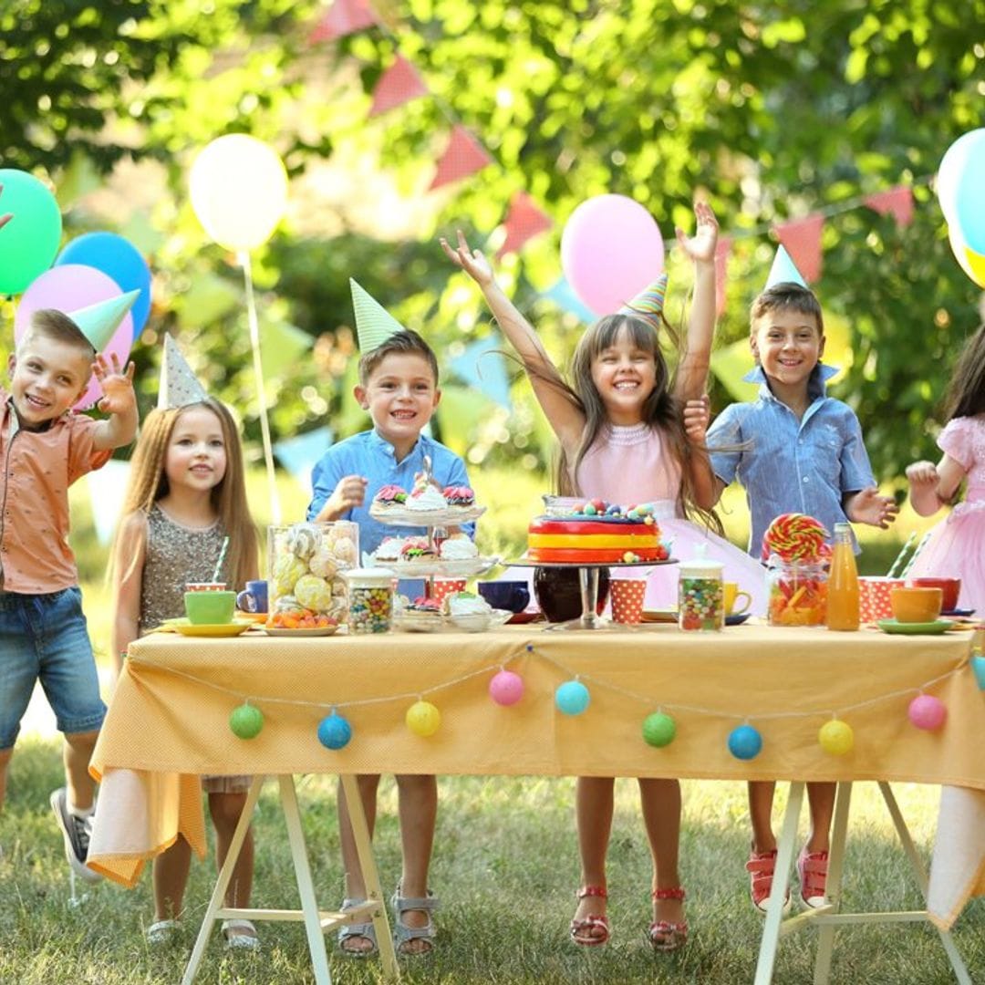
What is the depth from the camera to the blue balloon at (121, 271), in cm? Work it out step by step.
Edges: (64, 246), (147, 321)
Physical size across the view ≈ 34.3 cm
Size in pixels = √((147 - 64)² + (321 - 246)²) = 112 px
Focal length ≈ 2810 px
Distance = focal length · physical size / size in pixels = 2810 · 34.3 / 112 = 860.6 cm
